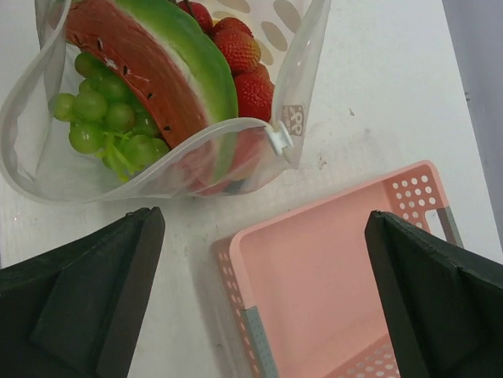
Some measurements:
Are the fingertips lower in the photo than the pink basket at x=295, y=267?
No.
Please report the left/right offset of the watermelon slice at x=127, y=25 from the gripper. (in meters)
Left by 0.078 m.
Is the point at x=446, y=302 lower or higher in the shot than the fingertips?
Lower.
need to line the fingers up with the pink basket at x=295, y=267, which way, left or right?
Right.
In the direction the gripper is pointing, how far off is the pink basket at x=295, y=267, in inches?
4.4 in.
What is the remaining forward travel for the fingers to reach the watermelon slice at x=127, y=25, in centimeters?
11.4 cm.
